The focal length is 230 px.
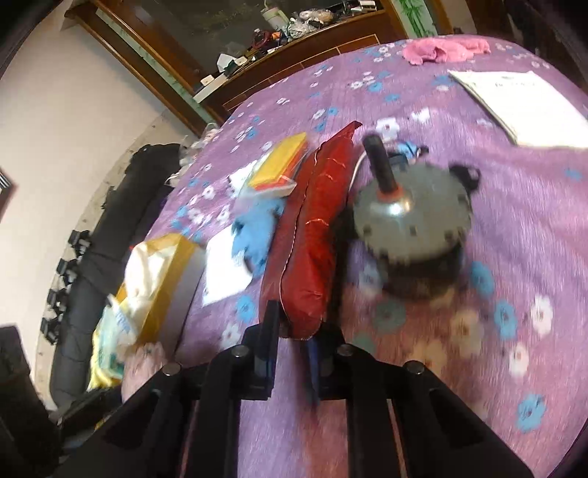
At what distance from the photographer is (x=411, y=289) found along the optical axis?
10.1cm

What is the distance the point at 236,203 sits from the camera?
27.0 centimetres

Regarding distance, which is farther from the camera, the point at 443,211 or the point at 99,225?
the point at 99,225

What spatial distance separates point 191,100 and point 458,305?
1.819 metres

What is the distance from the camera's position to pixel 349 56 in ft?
1.278

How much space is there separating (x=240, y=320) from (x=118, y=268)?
1.149m

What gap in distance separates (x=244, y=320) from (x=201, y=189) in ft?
0.938

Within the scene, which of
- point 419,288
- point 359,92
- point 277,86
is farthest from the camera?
point 277,86

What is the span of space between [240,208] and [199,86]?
1.412 meters

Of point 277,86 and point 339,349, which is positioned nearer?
point 339,349

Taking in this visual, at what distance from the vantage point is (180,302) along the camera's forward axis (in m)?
0.214

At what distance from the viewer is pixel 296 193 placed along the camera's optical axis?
183mm

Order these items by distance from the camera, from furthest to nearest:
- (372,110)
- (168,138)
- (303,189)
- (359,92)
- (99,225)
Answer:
(168,138)
(99,225)
(359,92)
(372,110)
(303,189)

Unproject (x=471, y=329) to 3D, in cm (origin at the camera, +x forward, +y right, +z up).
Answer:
(8.8, 9.6, -4.4)

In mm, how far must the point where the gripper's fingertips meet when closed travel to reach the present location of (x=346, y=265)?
47

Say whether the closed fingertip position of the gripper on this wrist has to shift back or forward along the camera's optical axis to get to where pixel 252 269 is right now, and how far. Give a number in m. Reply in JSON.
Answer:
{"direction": "forward", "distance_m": 0.056}

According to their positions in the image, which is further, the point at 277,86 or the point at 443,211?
the point at 277,86

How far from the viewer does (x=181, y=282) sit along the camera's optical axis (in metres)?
0.217

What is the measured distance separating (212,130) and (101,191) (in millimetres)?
834

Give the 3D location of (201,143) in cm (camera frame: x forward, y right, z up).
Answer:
(108.6, -50.2, 57.5)

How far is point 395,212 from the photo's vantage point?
91 mm

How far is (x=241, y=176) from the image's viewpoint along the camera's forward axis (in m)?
0.256

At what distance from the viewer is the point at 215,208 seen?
0.295m

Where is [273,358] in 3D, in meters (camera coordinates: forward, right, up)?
(0.077, -0.007, -0.042)

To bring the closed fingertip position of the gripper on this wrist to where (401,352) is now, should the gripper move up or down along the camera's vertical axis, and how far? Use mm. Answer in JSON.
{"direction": "down", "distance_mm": 21}

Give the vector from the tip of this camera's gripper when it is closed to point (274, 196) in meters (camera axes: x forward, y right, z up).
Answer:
(0.057, -0.016, 0.079)

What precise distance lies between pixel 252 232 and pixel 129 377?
147mm
